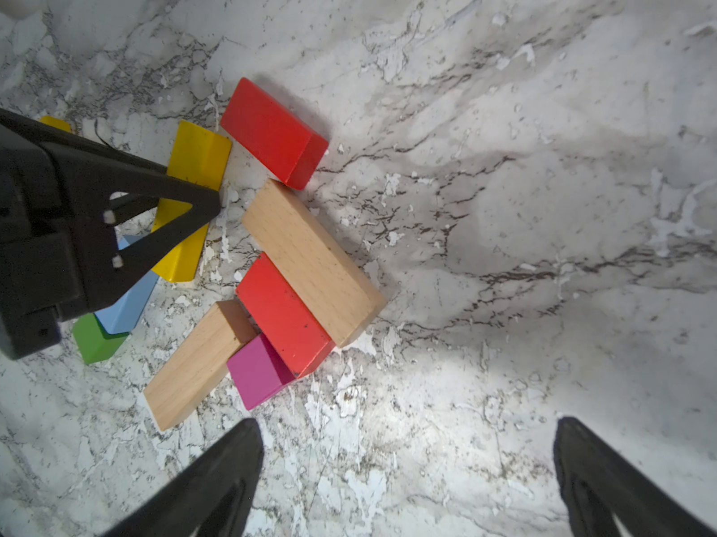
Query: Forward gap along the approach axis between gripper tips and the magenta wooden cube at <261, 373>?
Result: 6 centimeters
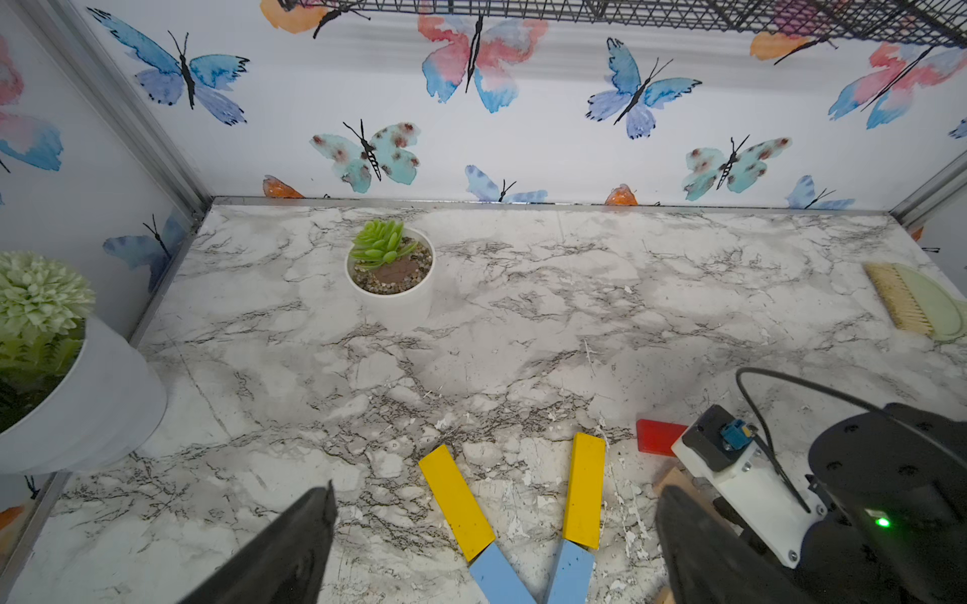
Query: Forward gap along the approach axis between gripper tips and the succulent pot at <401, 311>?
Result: 26 centimeters
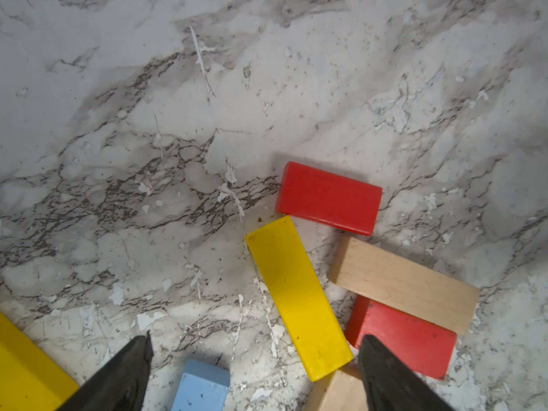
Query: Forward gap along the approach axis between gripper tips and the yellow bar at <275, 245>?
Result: 6 centimeters
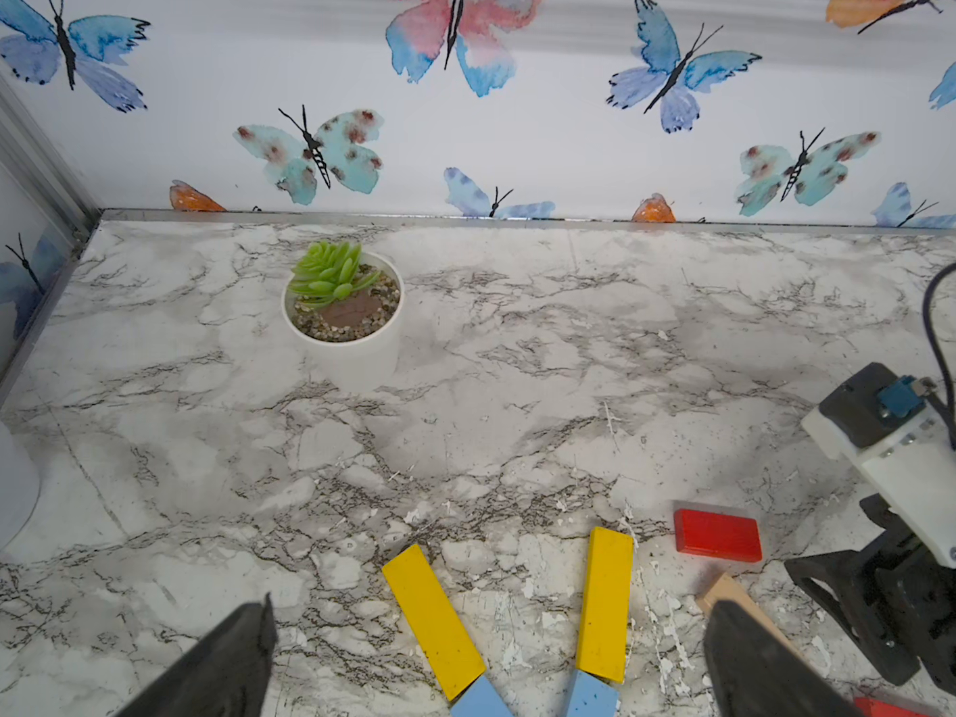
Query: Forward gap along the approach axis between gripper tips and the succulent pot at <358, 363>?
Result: 26 centimeters
